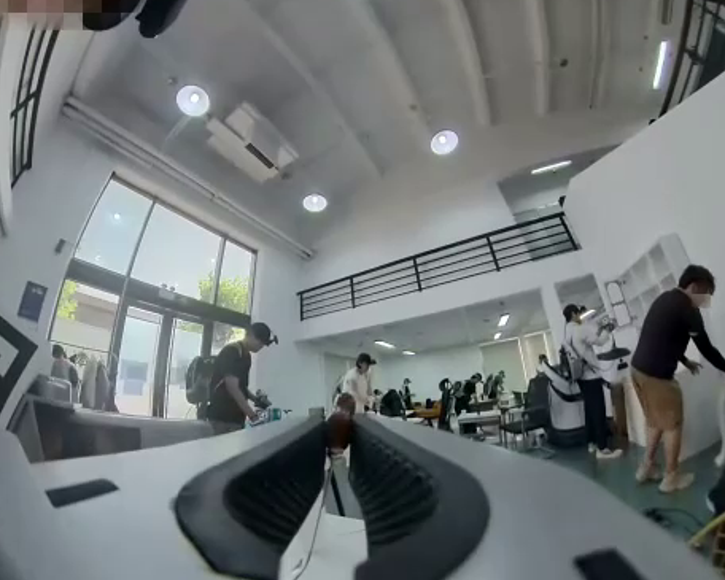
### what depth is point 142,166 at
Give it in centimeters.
295.5

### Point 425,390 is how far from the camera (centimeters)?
617.2

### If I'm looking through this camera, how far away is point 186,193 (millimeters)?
3728

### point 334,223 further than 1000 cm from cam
No

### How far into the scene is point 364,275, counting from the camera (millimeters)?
5279

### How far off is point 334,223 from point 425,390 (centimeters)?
509.4

